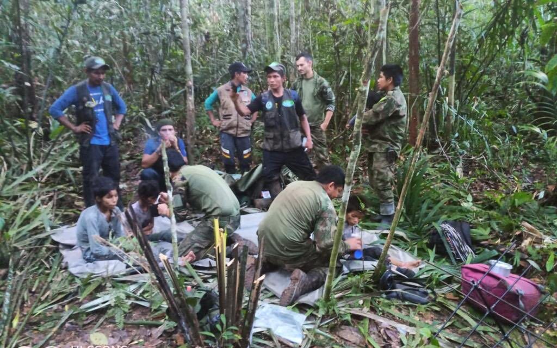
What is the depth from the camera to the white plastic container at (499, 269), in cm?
325.0
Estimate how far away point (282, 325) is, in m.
2.969
